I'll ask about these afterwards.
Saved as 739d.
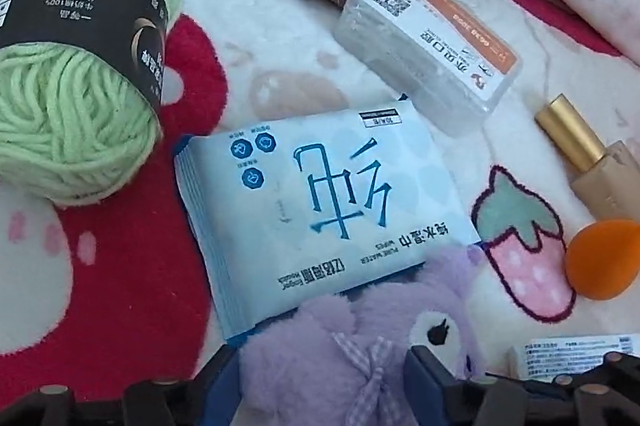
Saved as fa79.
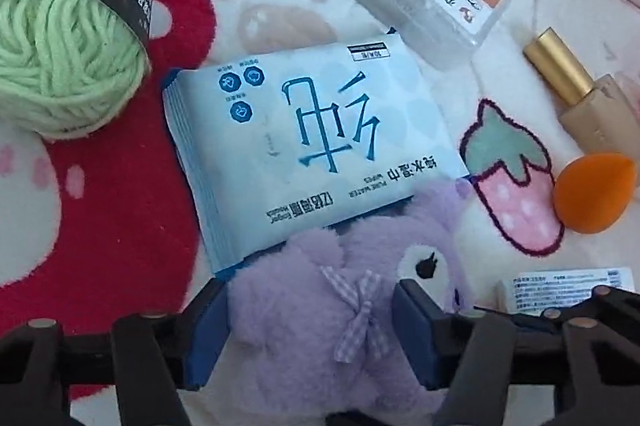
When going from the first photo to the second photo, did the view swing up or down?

down

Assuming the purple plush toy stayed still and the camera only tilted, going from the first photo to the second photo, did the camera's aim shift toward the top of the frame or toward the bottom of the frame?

toward the bottom of the frame

